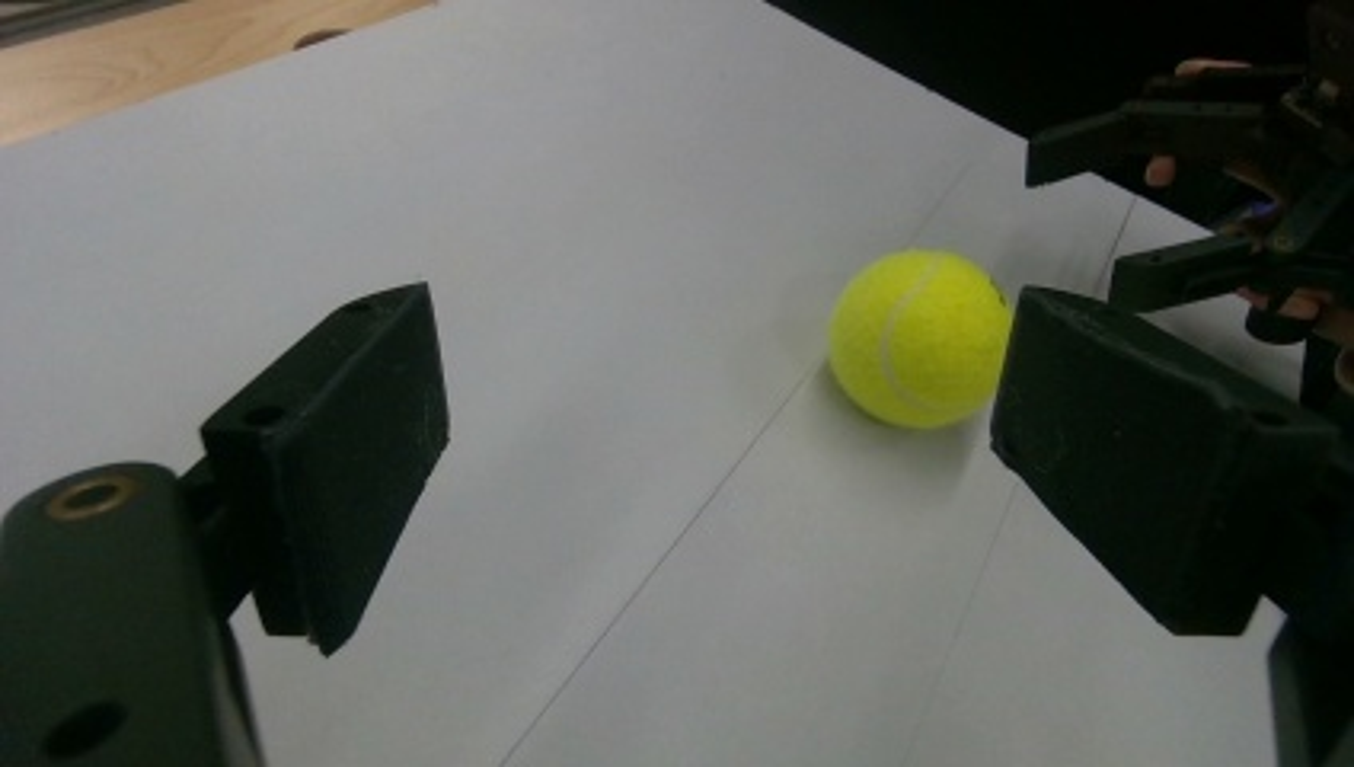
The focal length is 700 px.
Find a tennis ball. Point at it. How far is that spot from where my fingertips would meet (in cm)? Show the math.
Where the fingertips would meet: pixel (707, 353), depth ~ 10.8 cm
Tennis ball: pixel (918, 330), depth ~ 23.4 cm
Forward = object depth - fingertip depth = 23.4 - 10.8 = 12.6 cm
Right of the fingertips ~ 7.7 cm
Down from the fingertips ~ -1.3 cm
Total distance = sqrt(forward**2 + right**2 + down**2) = sqrt(12.6**2 + 7.7**2 + (-1.3)**2) = 14.8 cm
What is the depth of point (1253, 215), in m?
0.273
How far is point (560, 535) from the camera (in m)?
0.221
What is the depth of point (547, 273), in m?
0.287
